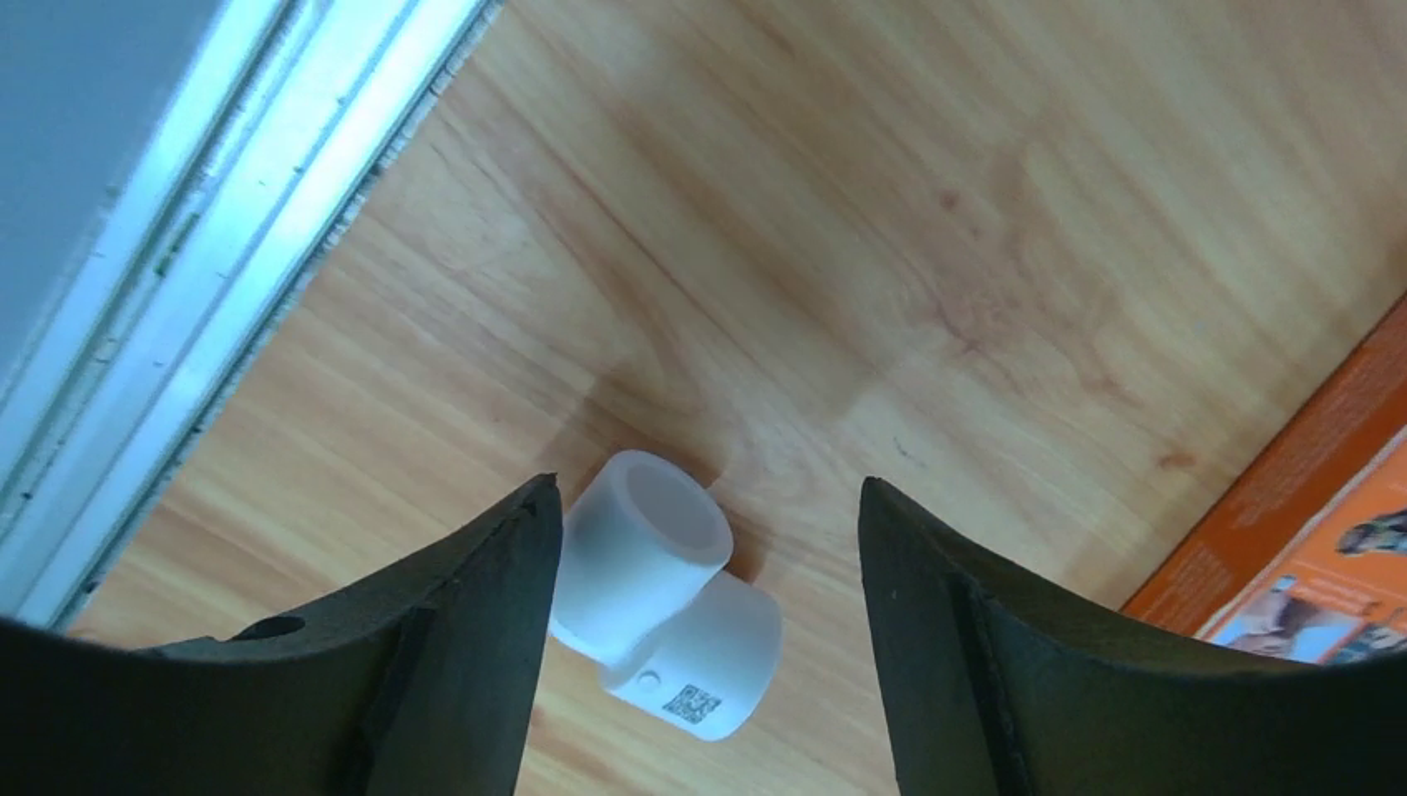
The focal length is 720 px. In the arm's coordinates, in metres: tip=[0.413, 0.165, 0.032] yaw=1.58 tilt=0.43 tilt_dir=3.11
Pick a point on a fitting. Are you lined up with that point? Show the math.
Fitting: pixel (664, 594)
Spot straight below the gripper: (708, 435)
Offset right in the image: about -0.009 m
Offset up in the image: about -0.019 m
Image right, in the arm's axes = (cos(yaw), sin(yaw)) = (cos(1.58), sin(1.58)) = (-0.009, 1.000)
Image up, in the arm's axes = (-sin(yaw), cos(yaw)) = (-1.000, -0.009)
Move = offset right * image right + offset up * image up = -0.009 * (-0.009, 1.000) + (-0.019) * (-1.000, -0.009) = (0.019, -0.009) m
Target = tip + move = (0.413, 0.165) + (0.019, -0.009) = (0.432, 0.156) m
Distance to move = sqrt(0.019^2 + (-0.009)^2) = 0.021 m
Lined up (within 0.02 m)? 0.021 >= 0.02, so no
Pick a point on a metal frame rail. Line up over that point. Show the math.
Metal frame rail: pixel (199, 232)
Spot straight below the gripper: (708, 435)
Offset right in the image: about -0.105 m
Offset up in the image: about 0.047 m
Image right, in the arm's axes = (cos(yaw), sin(yaw)) = (cos(1.58), sin(1.58)) = (-0.009, 1.000)
Image up, in the arm's axes = (-sin(yaw), cos(yaw)) = (-1.000, -0.009)
Move = offset right * image right + offset up * image up = -0.105 * (-0.009, 1.000) + 0.047 * (-1.000, -0.009) = (-0.046, -0.105) m
Target = tip + move = (0.413, 0.165) + (-0.046, -0.105) = (0.367, 0.060) m
Distance to move = sqrt((-0.046)^2 + (-0.105)^2) = 0.115 m
Lined up already (within 0.02 m)? 0.115 >= 0.02, so no
